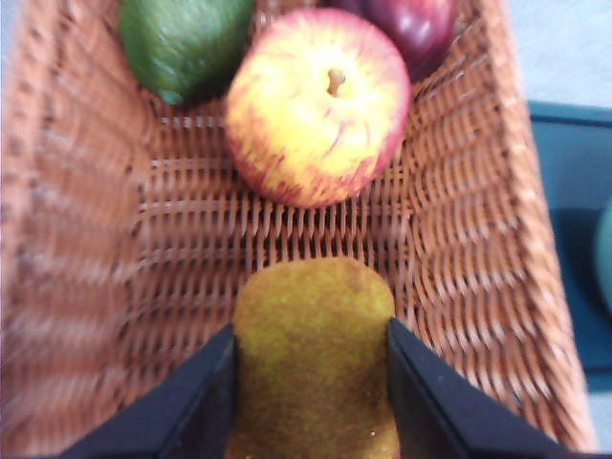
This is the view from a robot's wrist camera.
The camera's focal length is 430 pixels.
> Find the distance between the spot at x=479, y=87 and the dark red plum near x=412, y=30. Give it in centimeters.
approx 4.1 cm
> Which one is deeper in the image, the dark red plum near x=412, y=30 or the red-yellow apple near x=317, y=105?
the dark red plum
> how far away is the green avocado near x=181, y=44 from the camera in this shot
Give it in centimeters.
Around 17.5 cm.
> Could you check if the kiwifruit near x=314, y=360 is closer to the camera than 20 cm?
yep
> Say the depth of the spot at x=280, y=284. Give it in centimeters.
Estimated at 11.3 cm.
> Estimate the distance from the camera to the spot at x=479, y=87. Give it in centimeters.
I'd say 19.8 cm.
